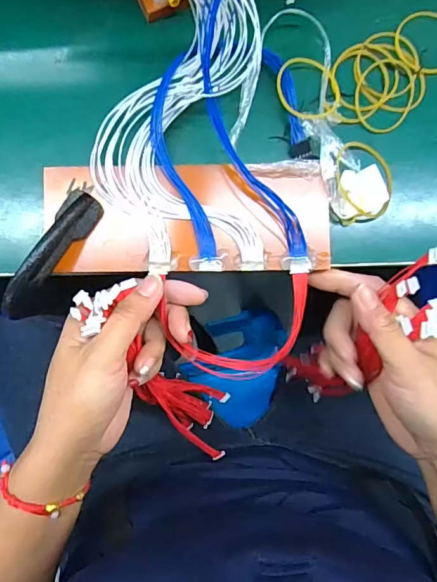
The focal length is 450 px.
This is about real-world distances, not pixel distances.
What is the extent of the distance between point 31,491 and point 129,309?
5.14 inches

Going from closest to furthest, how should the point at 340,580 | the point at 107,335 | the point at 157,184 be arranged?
the point at 340,580 < the point at 107,335 < the point at 157,184

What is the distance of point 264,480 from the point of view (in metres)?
0.392

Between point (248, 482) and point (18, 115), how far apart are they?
1.120 feet

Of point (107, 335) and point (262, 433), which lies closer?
point (107, 335)

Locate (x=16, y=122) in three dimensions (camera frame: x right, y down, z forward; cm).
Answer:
(-14.4, -12.0, 32.2)

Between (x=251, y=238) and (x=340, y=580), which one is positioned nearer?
(x=340, y=580)

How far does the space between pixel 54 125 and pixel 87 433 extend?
21.5 cm

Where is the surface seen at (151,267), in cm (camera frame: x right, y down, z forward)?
(-4.6, -1.6, 30.6)

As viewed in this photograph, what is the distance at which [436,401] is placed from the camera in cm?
29.1

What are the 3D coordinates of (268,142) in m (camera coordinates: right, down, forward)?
(0.035, -0.104, 0.323)

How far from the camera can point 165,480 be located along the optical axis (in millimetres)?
397

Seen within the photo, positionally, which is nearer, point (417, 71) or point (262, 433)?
point (417, 71)

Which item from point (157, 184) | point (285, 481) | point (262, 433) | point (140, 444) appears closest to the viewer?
point (157, 184)

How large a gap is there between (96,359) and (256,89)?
211 mm

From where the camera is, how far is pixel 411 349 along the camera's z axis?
0.297 metres

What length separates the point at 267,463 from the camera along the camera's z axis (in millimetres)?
418

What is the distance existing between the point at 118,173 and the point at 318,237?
143mm

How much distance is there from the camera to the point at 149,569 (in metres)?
0.241

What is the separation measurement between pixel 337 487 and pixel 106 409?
23.8 cm

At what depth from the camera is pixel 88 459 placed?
298mm

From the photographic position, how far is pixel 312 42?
0.322m

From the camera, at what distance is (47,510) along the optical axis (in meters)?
0.289
